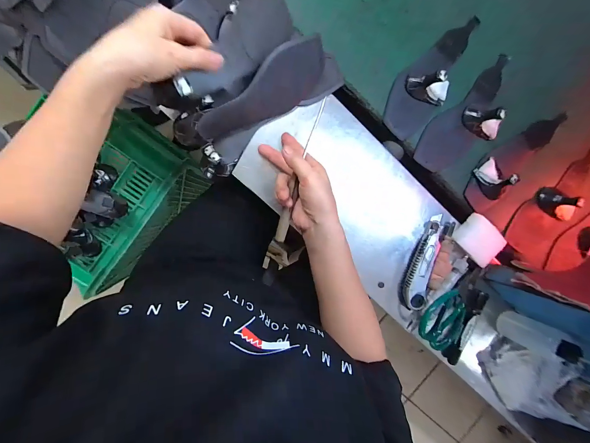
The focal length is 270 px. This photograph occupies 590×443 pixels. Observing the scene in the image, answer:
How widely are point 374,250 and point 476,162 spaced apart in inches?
9.59

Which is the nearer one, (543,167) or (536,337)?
(536,337)

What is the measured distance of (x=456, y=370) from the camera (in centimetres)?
48.9

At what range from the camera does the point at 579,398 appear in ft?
1.382

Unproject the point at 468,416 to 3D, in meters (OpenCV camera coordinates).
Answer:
(0.832, 0.936, 1.300)

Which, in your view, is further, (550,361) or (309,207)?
(550,361)

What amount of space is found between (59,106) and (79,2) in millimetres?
172

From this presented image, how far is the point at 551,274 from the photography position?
0.415m

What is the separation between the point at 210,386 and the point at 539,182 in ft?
2.105

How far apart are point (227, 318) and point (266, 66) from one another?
0.316 m

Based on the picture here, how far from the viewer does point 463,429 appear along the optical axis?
130.5 centimetres

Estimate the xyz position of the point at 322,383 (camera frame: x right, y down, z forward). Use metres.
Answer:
(0.025, 0.151, 0.250)

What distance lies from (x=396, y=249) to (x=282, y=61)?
34.0cm

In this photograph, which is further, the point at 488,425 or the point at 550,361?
the point at 488,425

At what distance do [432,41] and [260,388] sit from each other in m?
0.575

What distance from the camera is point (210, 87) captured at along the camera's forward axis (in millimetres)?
346

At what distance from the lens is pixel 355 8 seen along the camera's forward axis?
0.512 m

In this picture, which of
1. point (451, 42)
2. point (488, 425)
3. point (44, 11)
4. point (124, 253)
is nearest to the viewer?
point (44, 11)

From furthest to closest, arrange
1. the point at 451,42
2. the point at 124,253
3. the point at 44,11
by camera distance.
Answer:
1. the point at 124,253
2. the point at 451,42
3. the point at 44,11

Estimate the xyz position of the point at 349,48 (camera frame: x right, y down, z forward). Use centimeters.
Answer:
(11.1, -34.8, 54.3)

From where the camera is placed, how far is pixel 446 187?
1.559 ft

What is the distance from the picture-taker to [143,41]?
26.3cm

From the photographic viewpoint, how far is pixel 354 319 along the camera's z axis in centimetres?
36.0
